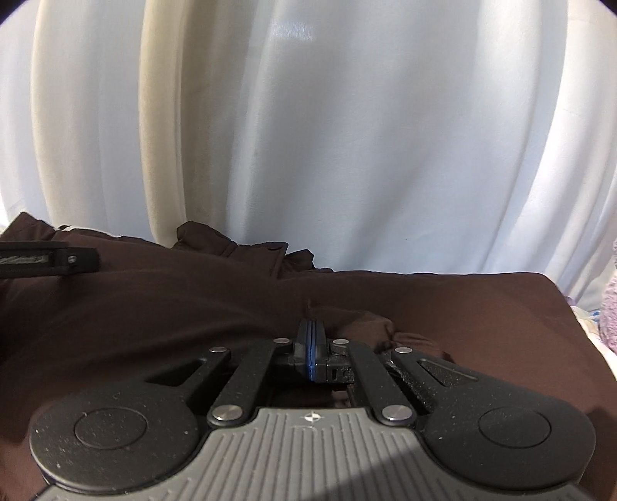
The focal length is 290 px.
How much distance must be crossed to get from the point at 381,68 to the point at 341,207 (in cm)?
16.4

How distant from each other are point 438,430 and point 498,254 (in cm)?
36.8

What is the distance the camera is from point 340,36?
0.210 m

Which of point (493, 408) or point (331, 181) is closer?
point (493, 408)

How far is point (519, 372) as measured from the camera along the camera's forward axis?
4.77 inches

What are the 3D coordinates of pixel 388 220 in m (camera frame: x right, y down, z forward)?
(0.089, -0.051, 0.329)

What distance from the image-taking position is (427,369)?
0.252ft

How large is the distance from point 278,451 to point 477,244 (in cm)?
36.5

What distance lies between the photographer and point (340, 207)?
1.065ft

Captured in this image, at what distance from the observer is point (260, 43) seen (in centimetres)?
22.0

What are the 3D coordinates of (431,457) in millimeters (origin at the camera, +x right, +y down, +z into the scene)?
(23, 37, 42)

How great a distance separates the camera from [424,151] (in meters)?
0.274

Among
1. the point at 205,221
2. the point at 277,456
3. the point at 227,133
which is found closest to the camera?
the point at 277,456

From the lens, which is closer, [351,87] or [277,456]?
[277,456]

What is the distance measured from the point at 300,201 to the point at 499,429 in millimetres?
305

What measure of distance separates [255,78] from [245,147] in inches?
3.08

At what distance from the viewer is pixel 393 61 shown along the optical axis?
0.220 meters

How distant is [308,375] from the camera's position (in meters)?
0.091

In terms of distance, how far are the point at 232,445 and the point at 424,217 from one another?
32.5 centimetres

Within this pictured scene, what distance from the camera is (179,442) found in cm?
4.4

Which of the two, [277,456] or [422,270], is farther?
[422,270]

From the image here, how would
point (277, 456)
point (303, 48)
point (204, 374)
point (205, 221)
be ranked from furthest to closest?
point (205, 221)
point (303, 48)
point (204, 374)
point (277, 456)

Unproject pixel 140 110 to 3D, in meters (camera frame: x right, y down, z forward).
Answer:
(-0.175, -0.156, 0.223)
